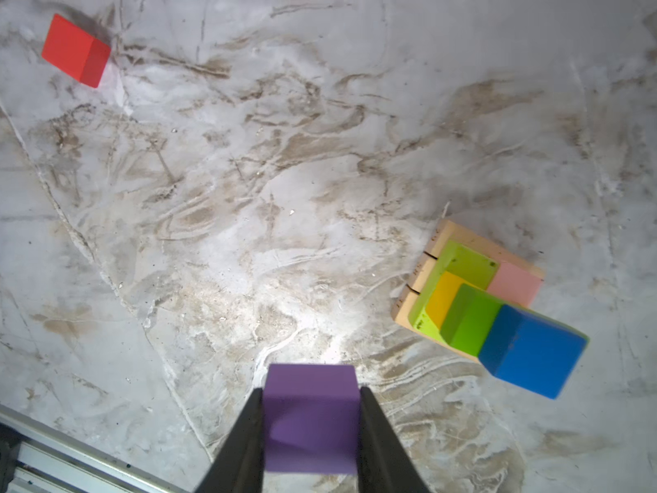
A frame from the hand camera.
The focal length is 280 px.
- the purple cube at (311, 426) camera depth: 8.3cm.
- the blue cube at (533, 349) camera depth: 12.4cm.
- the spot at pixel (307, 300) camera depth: 21.8cm.
